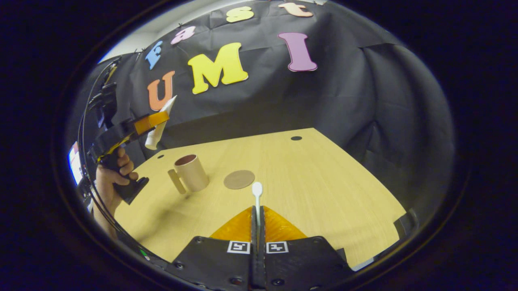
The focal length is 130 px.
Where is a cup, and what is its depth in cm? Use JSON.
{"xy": [187, 171], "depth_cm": 30.0}
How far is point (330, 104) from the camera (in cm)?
58.5
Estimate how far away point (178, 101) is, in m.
0.69
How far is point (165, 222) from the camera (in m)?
0.20
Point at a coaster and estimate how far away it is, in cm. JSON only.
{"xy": [240, 179], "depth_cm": 36.4}
